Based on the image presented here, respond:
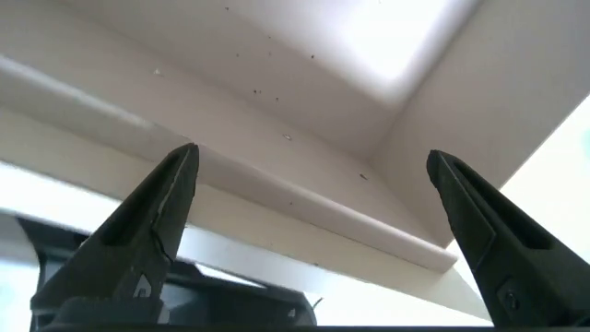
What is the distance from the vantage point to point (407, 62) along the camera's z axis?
276mm

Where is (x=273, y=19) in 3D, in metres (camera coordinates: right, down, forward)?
(-0.016, -0.115, 0.241)

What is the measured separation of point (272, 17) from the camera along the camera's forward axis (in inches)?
9.44

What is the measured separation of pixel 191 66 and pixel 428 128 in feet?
0.659

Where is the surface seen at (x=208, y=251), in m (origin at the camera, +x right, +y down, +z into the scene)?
(-0.035, 0.036, 0.127)

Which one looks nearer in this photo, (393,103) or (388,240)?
(388,240)

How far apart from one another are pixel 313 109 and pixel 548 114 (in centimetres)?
16.7

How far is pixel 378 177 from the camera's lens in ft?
0.898

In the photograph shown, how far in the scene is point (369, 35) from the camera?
26.0 centimetres

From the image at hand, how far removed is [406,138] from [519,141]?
95mm

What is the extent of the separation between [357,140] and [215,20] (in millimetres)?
165

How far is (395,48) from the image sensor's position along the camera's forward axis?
0.269m

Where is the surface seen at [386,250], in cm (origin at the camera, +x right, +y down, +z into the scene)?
(5.6, 5.1, 18.0)

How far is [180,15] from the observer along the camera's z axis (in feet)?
0.741

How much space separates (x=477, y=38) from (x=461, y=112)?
66 mm

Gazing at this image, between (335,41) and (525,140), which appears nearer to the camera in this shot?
(525,140)

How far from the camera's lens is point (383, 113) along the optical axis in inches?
11.56

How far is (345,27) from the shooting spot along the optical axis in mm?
254

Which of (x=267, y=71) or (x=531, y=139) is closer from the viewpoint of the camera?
(x=531, y=139)

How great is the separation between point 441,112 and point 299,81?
12.1 centimetres

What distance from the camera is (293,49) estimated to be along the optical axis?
0.253m
